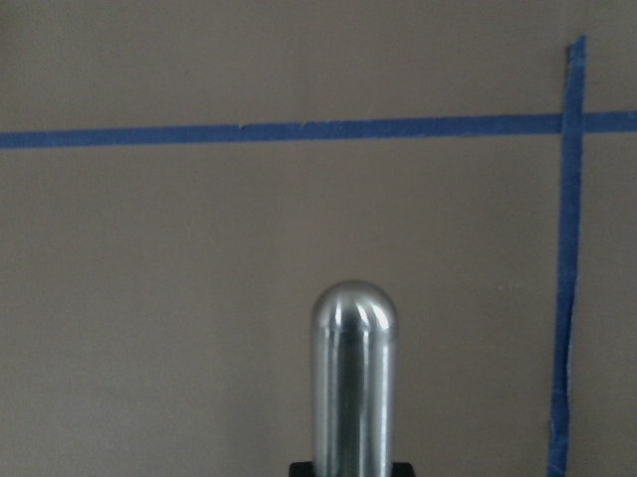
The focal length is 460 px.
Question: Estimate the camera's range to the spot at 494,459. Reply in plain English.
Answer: The camera's distance to the spot at 494,459 comes out to 253 millimeters.

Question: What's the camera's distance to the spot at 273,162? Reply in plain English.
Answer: The spot at 273,162 lies at roughly 257 millimeters from the camera.

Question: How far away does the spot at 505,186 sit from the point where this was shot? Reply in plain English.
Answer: In this image, the depth of the spot at 505,186 is roughly 238 millimeters.

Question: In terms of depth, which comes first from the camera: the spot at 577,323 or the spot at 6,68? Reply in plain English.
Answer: Of the spot at 577,323 and the spot at 6,68, nearest the camera position is the spot at 577,323.

